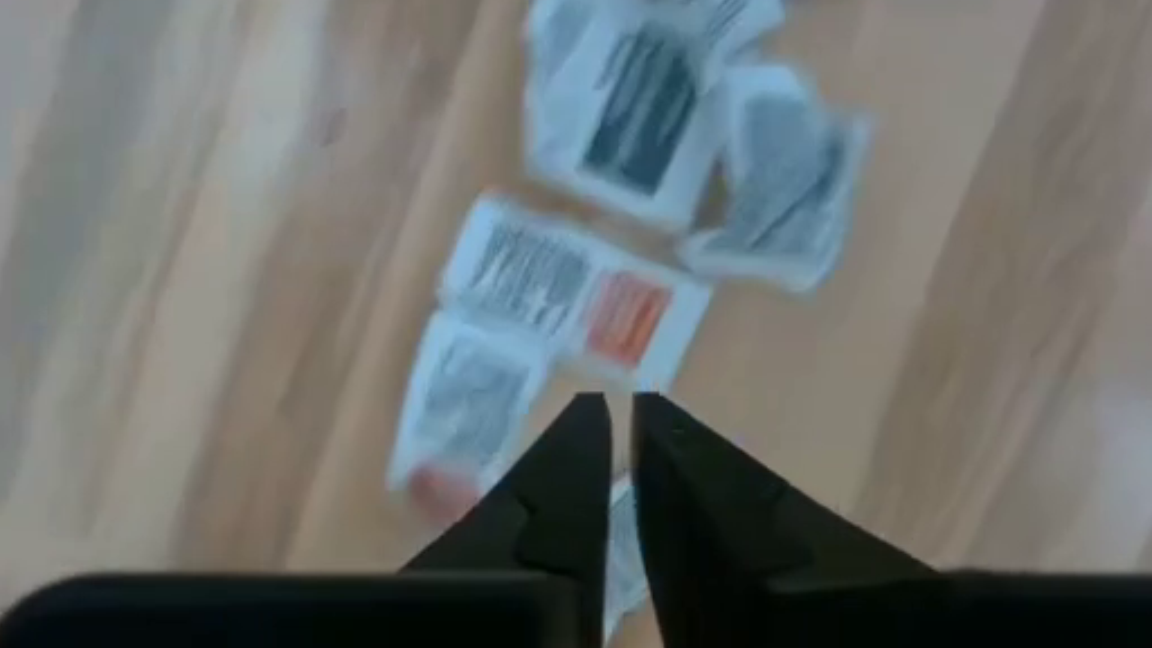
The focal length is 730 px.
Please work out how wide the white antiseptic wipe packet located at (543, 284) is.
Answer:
About 29 millimetres.
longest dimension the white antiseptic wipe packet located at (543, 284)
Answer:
About 63 millimetres.
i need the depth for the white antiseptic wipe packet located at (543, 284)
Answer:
About 180 millimetres.
